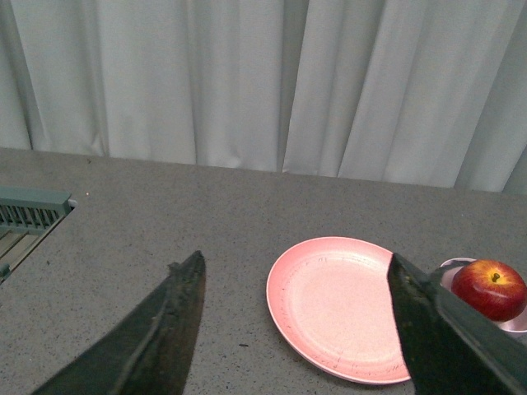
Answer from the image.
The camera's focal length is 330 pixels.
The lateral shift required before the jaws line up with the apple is 0.268 m to the right.
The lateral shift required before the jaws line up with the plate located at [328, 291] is 0.080 m to the right.
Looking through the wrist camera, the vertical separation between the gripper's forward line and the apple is 0.222 m down.
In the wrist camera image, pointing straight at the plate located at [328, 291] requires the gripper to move down.
